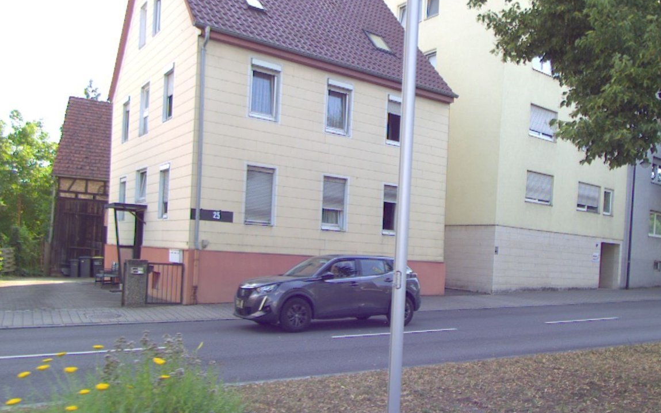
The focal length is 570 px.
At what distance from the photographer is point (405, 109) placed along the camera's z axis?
4321 millimetres

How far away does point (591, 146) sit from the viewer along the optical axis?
5740 millimetres

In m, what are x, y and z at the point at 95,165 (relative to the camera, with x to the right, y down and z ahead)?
(-12.11, -1.98, 30.06)

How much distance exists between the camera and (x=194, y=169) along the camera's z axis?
50.1ft

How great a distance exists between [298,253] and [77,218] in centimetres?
1758

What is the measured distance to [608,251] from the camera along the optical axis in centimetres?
2782

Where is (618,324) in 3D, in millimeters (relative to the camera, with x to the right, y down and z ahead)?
(6477, 2553, 12325)

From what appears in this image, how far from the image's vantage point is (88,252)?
2949cm

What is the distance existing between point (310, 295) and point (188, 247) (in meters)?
4.93

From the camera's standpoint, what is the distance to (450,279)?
23567mm

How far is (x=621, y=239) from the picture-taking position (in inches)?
1098

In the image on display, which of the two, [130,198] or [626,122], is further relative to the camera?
[130,198]

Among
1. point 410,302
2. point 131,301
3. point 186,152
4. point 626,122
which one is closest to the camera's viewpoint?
point 626,122

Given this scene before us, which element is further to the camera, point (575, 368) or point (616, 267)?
point (616, 267)

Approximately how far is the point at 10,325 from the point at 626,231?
27.0 m

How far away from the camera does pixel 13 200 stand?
111 feet

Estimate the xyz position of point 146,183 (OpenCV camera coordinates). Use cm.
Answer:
(-575, -66, 1820)

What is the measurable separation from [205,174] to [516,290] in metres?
13.0

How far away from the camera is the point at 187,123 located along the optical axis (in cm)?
1537

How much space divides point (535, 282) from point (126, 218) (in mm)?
16469

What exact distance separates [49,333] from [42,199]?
21.5 m

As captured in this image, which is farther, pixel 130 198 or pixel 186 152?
pixel 130 198

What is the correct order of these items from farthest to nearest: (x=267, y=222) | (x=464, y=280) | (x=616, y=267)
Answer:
(x=616, y=267), (x=464, y=280), (x=267, y=222)
